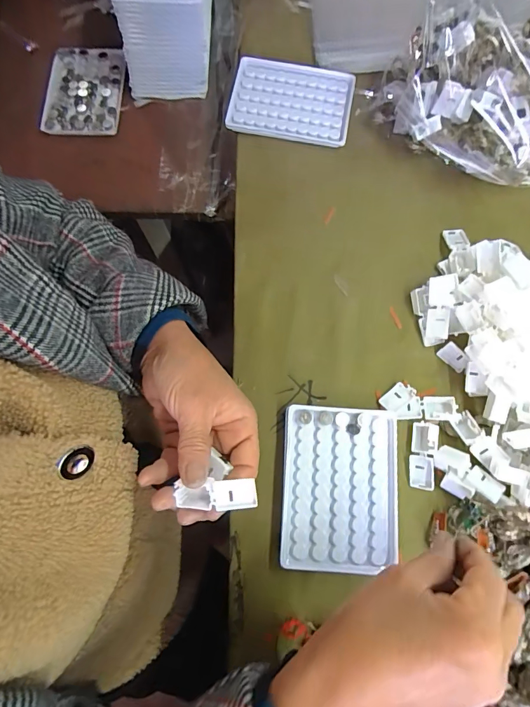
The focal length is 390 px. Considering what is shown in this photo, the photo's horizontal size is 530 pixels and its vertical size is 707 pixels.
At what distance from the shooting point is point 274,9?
1.522 feet

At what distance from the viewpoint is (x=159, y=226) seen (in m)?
0.609

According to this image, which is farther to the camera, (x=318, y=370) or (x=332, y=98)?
(x=332, y=98)

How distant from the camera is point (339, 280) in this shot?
38.6 cm

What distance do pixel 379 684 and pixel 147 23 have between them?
0.581 metres

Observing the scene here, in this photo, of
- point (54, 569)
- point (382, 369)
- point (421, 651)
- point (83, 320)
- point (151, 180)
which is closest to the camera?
point (421, 651)

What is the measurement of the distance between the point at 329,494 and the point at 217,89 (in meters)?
0.486

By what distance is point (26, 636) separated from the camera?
0.691 feet

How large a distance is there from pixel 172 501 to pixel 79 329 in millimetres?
137

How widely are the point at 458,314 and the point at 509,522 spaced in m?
0.172

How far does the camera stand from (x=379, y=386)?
360mm

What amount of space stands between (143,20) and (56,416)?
41.5 centimetres

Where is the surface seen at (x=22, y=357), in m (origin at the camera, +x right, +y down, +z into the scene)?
(-0.144, 0.002, 0.231)

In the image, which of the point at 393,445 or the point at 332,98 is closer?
the point at 393,445

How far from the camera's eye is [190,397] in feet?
0.882

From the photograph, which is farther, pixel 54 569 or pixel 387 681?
pixel 54 569

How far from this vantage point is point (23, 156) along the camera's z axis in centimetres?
47.3

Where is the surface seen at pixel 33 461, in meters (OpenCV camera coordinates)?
(-0.134, 0.063, 0.226)

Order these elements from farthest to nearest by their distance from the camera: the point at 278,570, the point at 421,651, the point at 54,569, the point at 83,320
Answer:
the point at 278,570 > the point at 83,320 > the point at 54,569 > the point at 421,651

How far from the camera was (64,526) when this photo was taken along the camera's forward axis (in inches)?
9.69

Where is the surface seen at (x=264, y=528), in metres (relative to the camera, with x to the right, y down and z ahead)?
(-0.001, 0.149, 0.333)

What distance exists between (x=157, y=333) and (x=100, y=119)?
1.123 ft

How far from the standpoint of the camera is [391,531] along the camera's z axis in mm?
321
